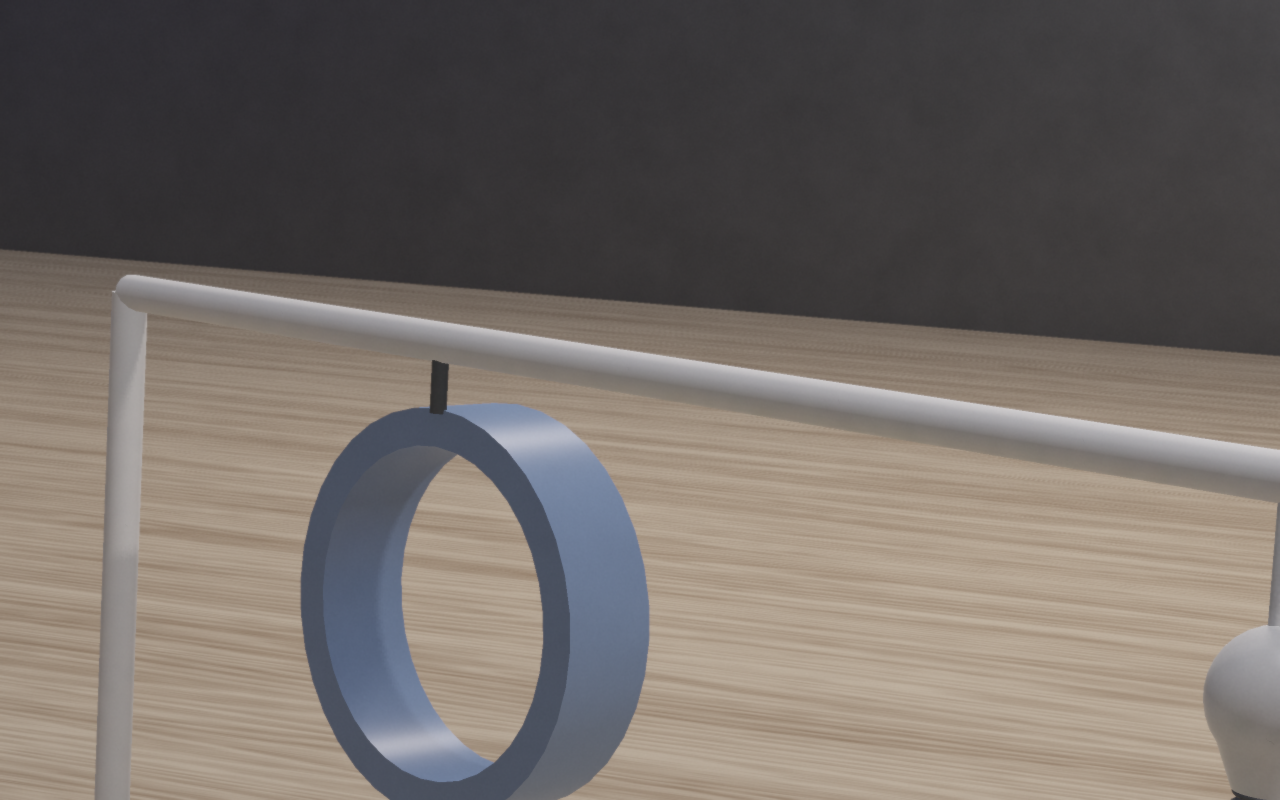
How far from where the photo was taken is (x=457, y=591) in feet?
5.216

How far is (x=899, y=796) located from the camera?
1.187 meters

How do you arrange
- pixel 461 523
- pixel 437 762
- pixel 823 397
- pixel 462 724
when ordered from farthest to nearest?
pixel 461 523, pixel 462 724, pixel 437 762, pixel 823 397

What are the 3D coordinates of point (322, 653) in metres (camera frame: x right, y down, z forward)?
(-0.075, 0.060, 0.680)

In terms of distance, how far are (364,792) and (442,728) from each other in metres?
0.471

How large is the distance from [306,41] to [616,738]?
3.188 metres

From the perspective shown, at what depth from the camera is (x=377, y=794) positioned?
1143mm

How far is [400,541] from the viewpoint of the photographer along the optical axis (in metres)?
0.692

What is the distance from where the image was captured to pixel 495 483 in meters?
0.634

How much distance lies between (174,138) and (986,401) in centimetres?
150.5

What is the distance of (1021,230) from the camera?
11.360ft

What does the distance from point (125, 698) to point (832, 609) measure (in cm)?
89.3

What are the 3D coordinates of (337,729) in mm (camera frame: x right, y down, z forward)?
(-71, 77, 677)

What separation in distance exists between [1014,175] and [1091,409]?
0.819m

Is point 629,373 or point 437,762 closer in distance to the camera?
point 629,373

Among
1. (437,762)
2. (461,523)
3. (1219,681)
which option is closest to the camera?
(1219,681)

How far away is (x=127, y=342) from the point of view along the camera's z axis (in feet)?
2.384

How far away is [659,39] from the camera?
3.593 meters

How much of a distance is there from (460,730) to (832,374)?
5.411 feet

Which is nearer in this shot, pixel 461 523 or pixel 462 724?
pixel 462 724

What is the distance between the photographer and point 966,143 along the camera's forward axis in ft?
11.402

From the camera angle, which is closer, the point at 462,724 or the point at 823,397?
the point at 823,397

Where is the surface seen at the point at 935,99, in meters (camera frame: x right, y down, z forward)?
(0.356, -0.362, 3.483)
